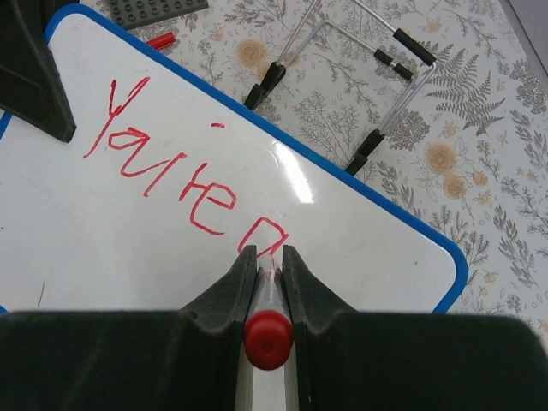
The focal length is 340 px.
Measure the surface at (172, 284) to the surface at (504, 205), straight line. 42.6 cm
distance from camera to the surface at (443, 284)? 19.7 cm
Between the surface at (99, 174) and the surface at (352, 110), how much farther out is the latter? 22.5 cm
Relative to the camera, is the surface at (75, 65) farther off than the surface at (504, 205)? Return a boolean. false
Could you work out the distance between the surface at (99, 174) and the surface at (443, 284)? 22.6 cm
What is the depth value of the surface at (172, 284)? 21.8 cm
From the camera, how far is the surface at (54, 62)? 21.1 cm
